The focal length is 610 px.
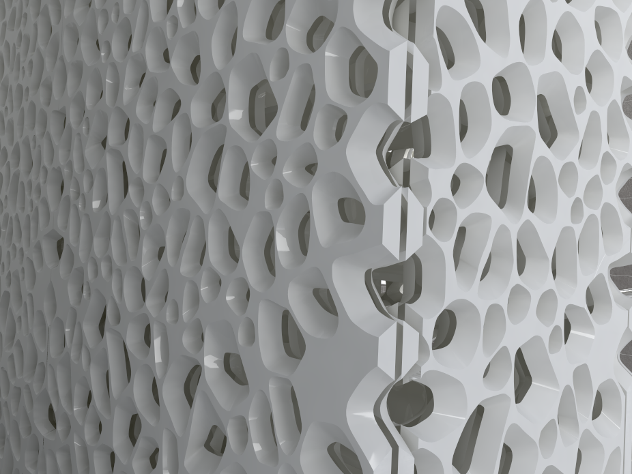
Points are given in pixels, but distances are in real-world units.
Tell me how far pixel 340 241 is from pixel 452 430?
488 mm

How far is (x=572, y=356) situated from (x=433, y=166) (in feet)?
2.65

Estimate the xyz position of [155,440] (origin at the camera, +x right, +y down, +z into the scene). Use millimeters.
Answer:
(-495, 628, 1878)

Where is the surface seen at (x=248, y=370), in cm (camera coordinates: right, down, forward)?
(-17, 33, 151)

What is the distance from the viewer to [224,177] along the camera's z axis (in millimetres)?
1643

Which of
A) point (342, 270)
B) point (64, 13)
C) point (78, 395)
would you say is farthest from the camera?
point (64, 13)

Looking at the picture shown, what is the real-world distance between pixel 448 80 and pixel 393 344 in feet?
1.87

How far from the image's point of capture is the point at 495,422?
148cm

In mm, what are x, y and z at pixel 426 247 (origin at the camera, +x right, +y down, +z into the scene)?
(236, 23, 1296)

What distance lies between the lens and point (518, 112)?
1.53 m

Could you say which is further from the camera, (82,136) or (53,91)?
(53,91)

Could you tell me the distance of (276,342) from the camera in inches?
58.5

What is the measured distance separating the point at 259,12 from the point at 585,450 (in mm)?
1573

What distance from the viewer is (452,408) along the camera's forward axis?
137 cm

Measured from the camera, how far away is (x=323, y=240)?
132 centimetres

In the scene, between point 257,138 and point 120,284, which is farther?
point 120,284

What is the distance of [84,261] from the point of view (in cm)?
242

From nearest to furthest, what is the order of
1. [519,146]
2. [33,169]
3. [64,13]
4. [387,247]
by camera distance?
[387,247] < [519,146] < [64,13] < [33,169]

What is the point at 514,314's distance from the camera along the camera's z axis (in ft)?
5.01

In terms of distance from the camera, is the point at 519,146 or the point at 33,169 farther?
the point at 33,169

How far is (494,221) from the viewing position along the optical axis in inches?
55.8

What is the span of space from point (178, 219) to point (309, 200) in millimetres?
647

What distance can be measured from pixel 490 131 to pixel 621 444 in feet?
3.78
